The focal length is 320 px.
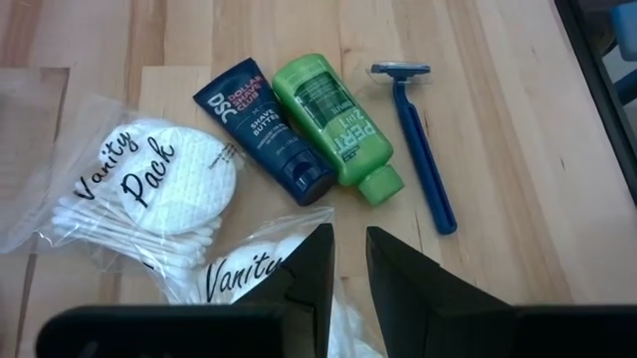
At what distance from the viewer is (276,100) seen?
0.630 feet

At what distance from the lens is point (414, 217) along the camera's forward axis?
194 millimetres

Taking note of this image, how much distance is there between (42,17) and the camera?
0.696 feet

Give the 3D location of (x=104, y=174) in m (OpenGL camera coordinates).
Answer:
(-0.109, 0.004, -0.161)

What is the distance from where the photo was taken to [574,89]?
23.6 centimetres

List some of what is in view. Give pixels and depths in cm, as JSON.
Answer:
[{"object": "green Pert bottle", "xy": [338, 125], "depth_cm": 18.0}, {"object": "dark shave-butter tube", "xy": [265, 129], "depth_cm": 17.8}, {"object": "blue razor", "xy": [418, 149], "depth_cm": 19.9}]

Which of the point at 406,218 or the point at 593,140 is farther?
the point at 593,140

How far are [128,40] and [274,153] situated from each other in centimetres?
13.6

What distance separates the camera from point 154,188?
162mm

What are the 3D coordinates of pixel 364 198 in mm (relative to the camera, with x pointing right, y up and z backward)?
(26, -10, -194)

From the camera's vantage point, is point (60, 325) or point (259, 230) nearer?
point (60, 325)

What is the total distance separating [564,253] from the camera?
196 millimetres

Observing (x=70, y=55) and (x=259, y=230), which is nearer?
(x=259, y=230)

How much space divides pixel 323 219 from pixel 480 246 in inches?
3.77

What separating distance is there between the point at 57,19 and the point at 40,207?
0.436ft

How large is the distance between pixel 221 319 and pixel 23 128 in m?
0.229

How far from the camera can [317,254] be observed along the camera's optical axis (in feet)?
0.269

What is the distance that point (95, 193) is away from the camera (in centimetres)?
15.8
